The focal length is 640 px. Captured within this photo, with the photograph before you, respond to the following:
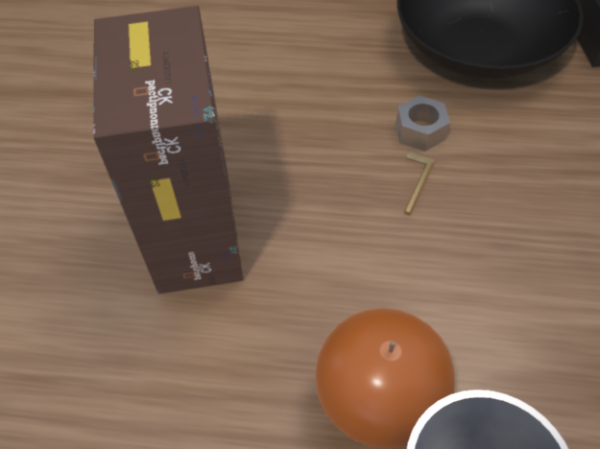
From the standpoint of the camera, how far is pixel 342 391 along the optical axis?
0.351 metres

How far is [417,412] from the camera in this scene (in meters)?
0.344

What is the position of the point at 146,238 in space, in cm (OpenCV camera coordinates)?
(-9.7, 0.9, 40.1)

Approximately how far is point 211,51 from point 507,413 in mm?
436

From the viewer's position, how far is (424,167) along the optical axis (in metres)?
0.518

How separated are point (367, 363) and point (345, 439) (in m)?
0.077

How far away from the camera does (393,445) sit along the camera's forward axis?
1.176ft

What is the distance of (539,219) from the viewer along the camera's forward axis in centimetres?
49.2

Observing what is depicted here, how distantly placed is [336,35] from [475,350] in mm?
337

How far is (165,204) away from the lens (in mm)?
378

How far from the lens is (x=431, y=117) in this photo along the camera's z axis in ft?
1.784

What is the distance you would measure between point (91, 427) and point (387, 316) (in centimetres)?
20.3

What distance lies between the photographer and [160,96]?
0.340m

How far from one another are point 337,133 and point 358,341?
0.236m

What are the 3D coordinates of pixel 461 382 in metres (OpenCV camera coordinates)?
(0.105, 0.103, 0.418)

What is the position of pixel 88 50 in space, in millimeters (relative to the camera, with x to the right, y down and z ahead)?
(-202, -167, 614)

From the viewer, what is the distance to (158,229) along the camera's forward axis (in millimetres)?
396
